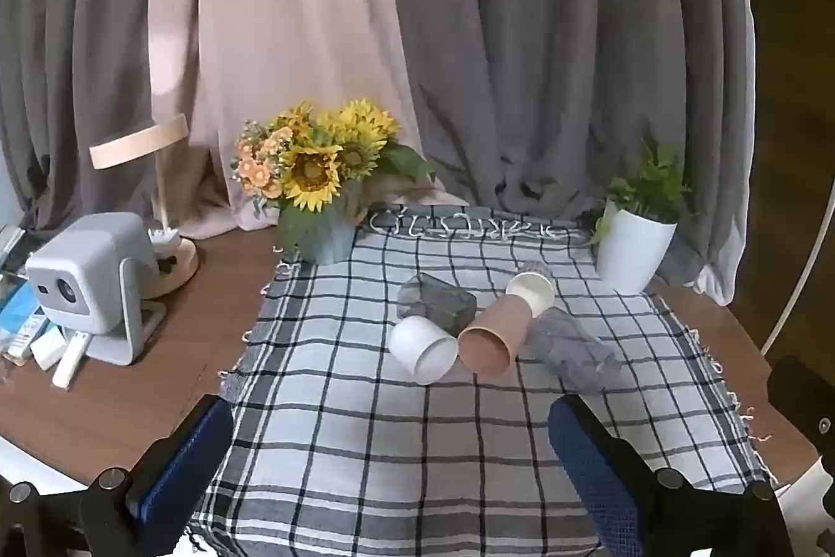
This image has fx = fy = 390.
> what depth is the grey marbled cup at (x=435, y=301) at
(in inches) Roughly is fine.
About 20 inches from the camera.
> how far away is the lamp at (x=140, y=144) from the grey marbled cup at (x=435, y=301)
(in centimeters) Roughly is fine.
Roughly 49 centimeters in a straight line.
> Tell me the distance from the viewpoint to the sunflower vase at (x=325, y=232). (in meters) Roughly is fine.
It's roughly 0.63 meters from the lens.
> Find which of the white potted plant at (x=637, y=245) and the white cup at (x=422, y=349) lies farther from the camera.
The white potted plant is farther.
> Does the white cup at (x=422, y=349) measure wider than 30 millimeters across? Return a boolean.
true
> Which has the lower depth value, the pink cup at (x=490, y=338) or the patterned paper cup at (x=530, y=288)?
That's the pink cup.
